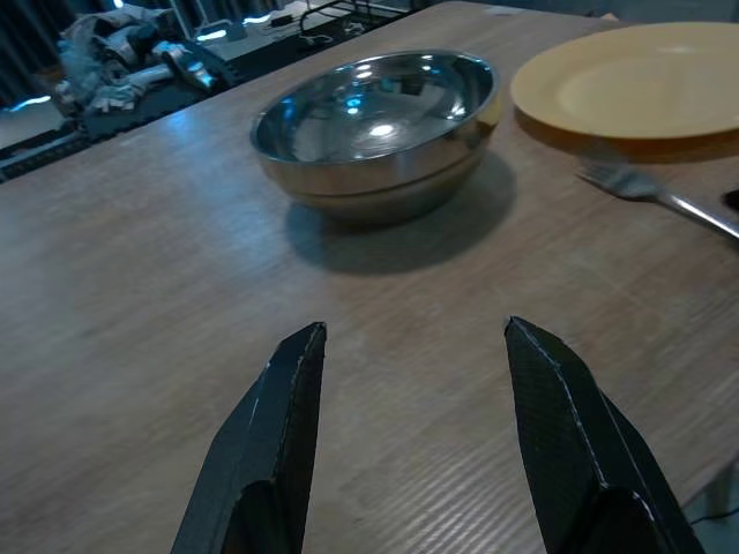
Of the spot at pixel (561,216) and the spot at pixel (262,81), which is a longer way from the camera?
The spot at pixel (262,81)
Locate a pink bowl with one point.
Not in the image
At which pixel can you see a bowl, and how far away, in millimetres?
(375,121), 347 mm
